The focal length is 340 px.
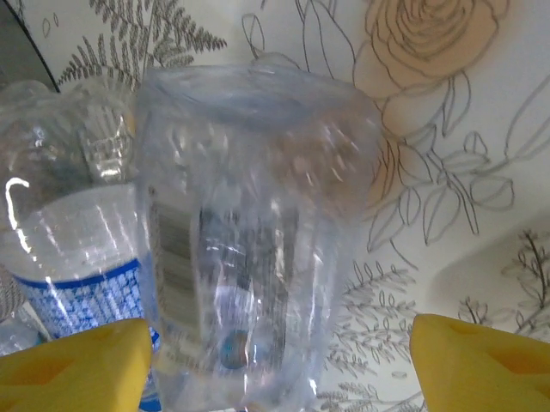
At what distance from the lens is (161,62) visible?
0.367ft

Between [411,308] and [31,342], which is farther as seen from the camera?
[31,342]

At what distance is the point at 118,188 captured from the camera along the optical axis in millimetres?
96

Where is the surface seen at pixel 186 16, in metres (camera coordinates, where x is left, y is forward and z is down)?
(0.027, 0.099, -0.056)

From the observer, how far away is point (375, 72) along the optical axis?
0.262 ft

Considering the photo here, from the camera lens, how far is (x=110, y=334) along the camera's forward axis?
3.13 inches

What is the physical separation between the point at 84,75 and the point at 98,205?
7.3 centimetres

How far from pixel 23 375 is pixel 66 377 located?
0.013 meters

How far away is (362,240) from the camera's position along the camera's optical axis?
0.338 ft

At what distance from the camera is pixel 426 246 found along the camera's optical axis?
9.3 cm

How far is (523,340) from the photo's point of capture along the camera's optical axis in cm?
7.3

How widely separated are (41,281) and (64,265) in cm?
1.1

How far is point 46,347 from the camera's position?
7.3 centimetres

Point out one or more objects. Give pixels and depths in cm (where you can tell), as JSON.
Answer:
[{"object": "clear bottle", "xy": [248, 241]}, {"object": "blue-label bottle", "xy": [70, 257], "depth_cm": 9.4}]

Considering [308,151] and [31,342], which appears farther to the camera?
[31,342]

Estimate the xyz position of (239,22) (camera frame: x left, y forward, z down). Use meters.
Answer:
(0.011, 0.092, -0.050)

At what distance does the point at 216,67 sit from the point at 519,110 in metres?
0.079
